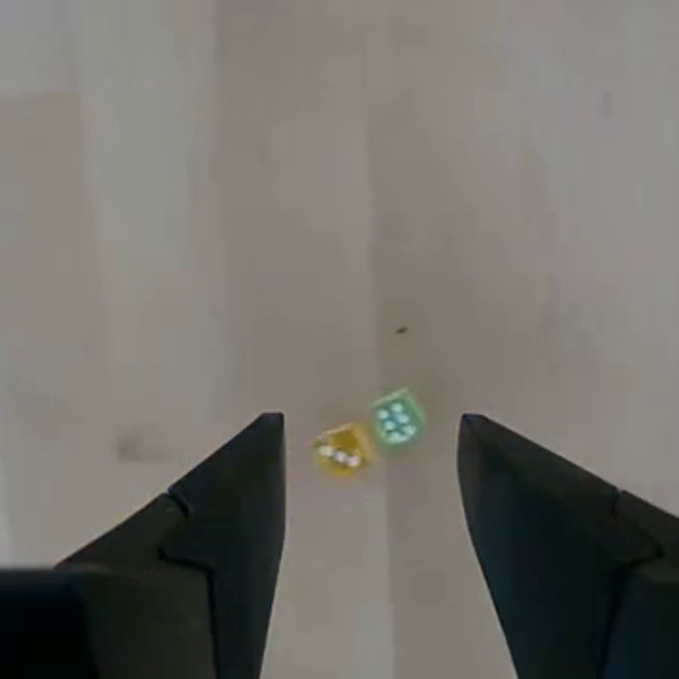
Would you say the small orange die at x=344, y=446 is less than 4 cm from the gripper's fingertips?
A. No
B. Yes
A.

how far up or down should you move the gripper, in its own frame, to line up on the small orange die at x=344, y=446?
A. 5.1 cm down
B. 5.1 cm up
A.

